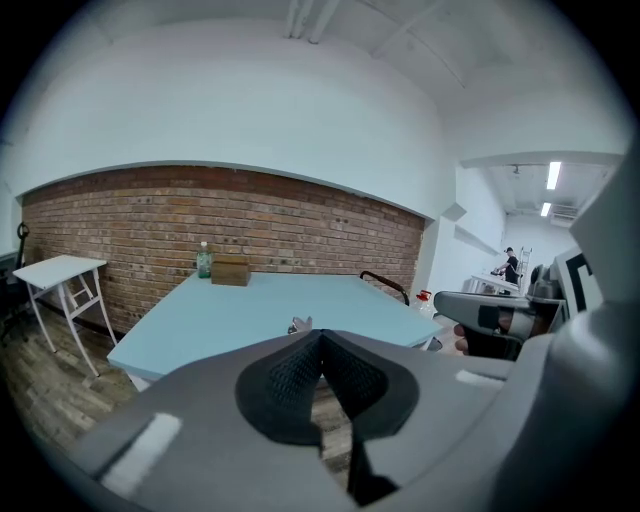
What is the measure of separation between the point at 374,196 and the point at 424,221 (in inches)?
35.16

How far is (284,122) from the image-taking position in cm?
71.6

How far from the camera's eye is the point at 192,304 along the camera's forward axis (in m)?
0.471

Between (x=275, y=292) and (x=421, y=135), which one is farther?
(x=421, y=135)

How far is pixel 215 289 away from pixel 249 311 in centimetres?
25.9

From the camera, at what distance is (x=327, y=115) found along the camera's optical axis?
30.85 inches

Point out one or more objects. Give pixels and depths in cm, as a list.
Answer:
- brick wall (299, 225): 102.5 cm
- wooden box (231, 269): 69.1 cm
- bottle (203, 261): 69.3 cm

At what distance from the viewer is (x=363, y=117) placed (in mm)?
864

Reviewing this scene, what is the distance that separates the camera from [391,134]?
3.183 ft

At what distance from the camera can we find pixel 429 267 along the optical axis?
143.1cm

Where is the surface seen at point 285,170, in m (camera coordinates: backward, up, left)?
(-0.795, 0.494, 0.201)

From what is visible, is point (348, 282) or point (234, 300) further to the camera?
point (348, 282)

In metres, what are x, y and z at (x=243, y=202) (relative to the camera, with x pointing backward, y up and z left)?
(-0.867, 0.336, 0.486)

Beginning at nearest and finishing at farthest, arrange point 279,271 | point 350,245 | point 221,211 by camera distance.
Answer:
point 221,211 → point 279,271 → point 350,245

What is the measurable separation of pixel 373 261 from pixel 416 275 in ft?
2.313

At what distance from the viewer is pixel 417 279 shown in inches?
61.24

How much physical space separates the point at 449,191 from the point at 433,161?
36.2 centimetres

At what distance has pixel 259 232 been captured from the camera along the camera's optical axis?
93.9 cm
